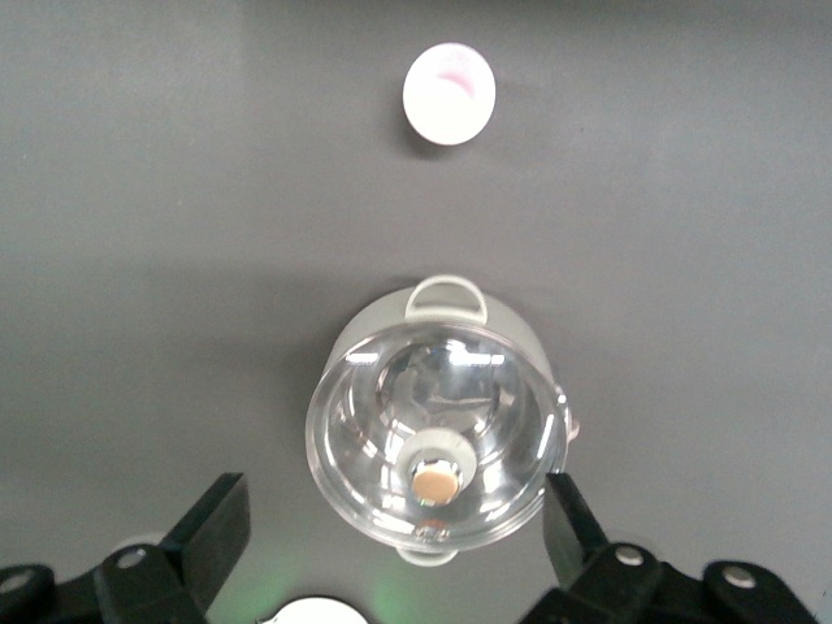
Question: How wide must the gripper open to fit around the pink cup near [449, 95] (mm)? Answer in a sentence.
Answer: For the pink cup near [449, 95], the width is 79 mm.

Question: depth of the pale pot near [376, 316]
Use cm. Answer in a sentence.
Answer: The z-distance from the camera to the pale pot near [376, 316] is 47.6 cm.

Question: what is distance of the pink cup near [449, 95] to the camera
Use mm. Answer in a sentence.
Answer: The pink cup near [449, 95] is at a depth of 484 mm.

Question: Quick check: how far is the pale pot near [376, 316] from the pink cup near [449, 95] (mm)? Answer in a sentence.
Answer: The vector from the pale pot near [376, 316] to the pink cup near [449, 95] has a length of 225 mm.

